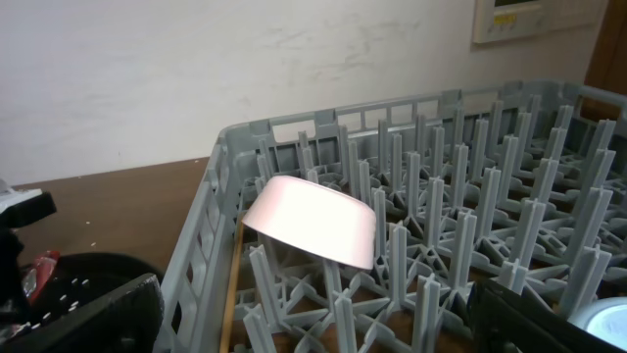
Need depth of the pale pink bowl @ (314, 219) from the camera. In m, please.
Estimated at 0.235 m.
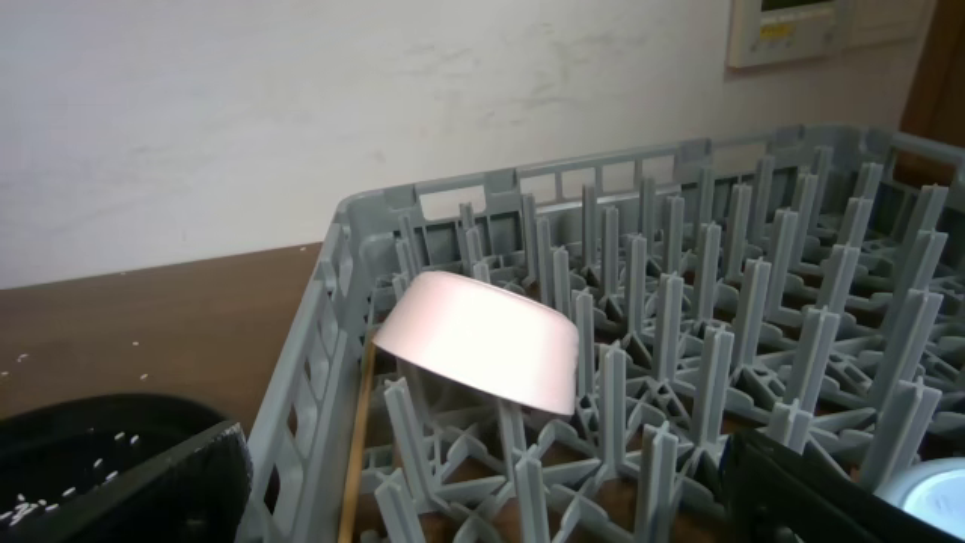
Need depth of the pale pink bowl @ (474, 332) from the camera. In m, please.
Estimated at 0.236 m.
